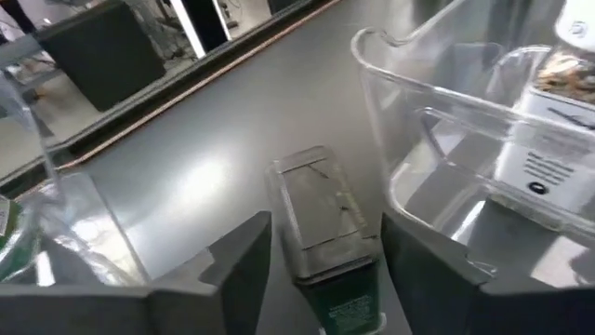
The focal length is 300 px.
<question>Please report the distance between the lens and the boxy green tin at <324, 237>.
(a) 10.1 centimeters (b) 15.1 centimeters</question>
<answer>(a)</answer>
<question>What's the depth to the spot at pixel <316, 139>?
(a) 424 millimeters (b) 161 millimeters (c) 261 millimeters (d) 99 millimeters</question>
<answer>(c)</answer>
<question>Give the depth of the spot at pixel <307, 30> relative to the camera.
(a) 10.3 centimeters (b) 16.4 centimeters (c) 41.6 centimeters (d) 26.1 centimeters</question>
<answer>(c)</answer>
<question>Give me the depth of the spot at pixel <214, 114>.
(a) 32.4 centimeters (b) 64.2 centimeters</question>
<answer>(a)</answer>
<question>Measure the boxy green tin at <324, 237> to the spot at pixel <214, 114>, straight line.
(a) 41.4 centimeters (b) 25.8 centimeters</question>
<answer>(b)</answer>
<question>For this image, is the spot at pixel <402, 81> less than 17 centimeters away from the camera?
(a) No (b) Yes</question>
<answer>(b)</answer>
